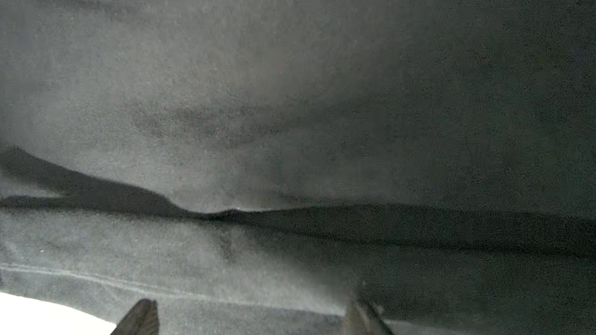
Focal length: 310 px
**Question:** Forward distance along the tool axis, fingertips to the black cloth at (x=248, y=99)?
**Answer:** 2.1 in along the approach axis.

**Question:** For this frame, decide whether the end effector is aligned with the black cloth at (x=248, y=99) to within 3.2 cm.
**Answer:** no

